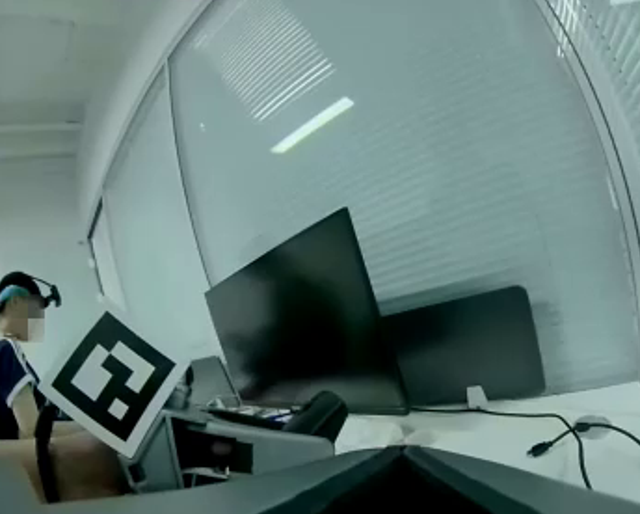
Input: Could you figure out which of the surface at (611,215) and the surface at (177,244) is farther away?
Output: The surface at (177,244)
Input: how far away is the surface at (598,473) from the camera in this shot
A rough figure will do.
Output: 18 cm
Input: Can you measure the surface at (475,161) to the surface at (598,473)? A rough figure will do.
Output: 58 cm
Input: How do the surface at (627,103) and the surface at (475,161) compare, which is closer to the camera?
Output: The surface at (627,103)
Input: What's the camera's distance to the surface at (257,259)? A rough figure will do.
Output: 65 cm
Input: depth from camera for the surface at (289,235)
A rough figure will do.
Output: 83 cm
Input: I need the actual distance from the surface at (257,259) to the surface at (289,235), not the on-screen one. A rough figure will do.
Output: 20 cm
